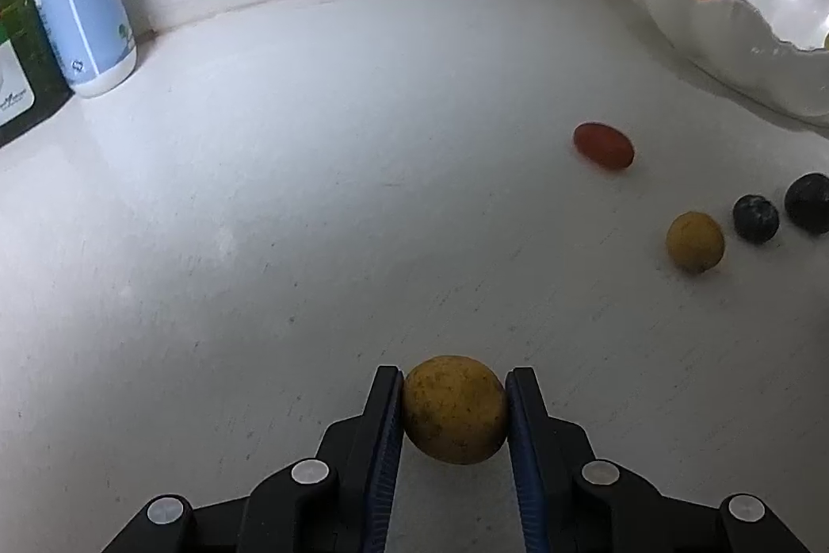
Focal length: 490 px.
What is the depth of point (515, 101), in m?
0.240
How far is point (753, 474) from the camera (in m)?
0.122
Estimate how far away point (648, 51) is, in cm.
28.6
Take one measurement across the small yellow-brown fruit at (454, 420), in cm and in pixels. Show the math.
Actual size: about 2.5 cm
Edge pixels: (454, 355), (454, 465)
Apparent size = 465 - 355 = 110 px
